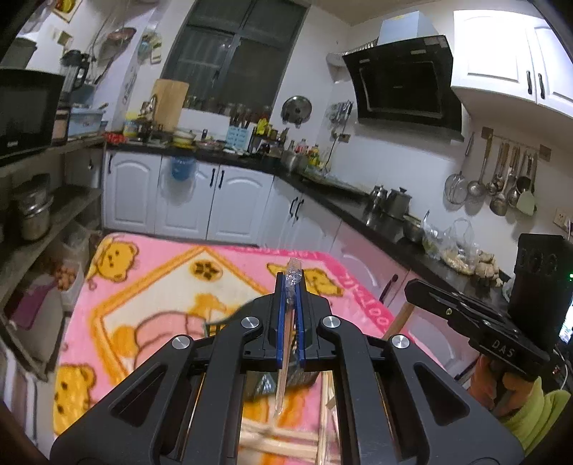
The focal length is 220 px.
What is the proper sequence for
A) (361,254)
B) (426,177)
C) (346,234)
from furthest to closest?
(426,177), (346,234), (361,254)

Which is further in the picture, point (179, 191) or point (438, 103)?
point (179, 191)

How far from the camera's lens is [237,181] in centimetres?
150.8

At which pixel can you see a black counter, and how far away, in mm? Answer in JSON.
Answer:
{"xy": [322, 197], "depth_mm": 1046}

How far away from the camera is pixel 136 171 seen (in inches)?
46.69

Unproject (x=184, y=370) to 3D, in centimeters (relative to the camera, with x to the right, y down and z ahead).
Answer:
(-3.2, 4.5, 5.4)

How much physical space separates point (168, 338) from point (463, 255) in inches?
35.63

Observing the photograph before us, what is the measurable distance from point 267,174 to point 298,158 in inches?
10.40

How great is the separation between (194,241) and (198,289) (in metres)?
1.224

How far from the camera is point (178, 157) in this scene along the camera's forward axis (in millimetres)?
1266

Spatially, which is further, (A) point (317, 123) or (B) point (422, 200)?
(A) point (317, 123)

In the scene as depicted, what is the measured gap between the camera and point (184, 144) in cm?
146.5

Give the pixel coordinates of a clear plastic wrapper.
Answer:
[293,267]

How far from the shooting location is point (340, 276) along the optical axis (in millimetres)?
718

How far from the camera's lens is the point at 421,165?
3.660 ft

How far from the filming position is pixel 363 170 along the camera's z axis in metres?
1.561

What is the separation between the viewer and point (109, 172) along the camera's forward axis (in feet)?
3.582

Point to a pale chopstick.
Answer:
[281, 379]

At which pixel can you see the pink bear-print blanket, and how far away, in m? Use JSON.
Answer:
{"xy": [150, 279], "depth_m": 0.435}

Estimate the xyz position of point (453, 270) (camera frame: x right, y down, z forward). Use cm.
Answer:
(55.5, 14.2, 57.0)

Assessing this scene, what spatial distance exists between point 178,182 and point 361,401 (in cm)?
154.0
